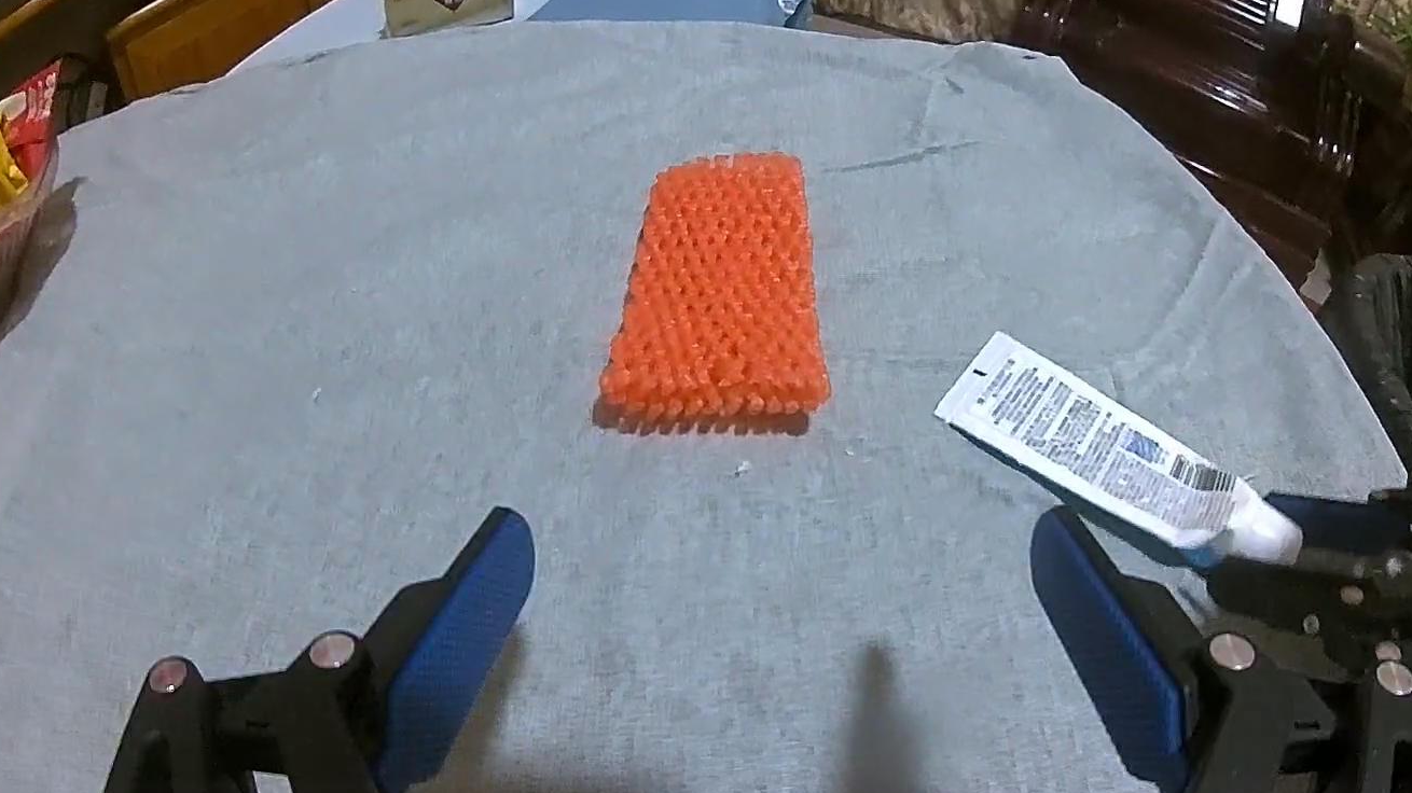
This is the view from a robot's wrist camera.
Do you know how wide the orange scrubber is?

roughly 7 cm

